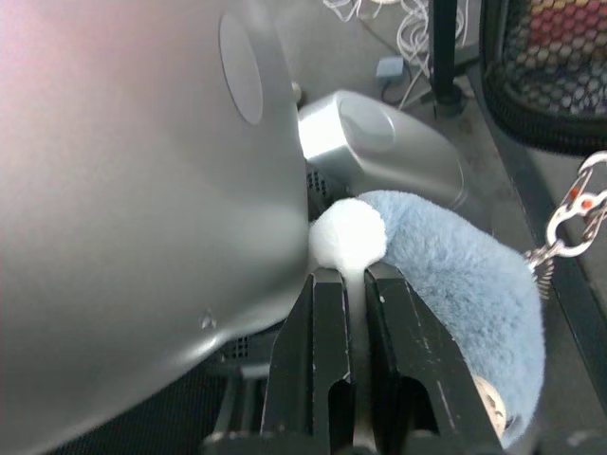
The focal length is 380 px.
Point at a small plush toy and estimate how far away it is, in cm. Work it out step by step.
Pixel: (475, 282)
Edge pixels: (357, 199), (542, 380)
Size in the image = √((542 - 357)² + (380 - 199)²) = 259 px
Actual size ≈ 7.0 cm
Distance from the camera = focal length × actual size / size in the image = 380 × 7.0 / 259 = 10.3 cm
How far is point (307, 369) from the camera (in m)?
0.065
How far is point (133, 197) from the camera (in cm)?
7.6
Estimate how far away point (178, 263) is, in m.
0.082
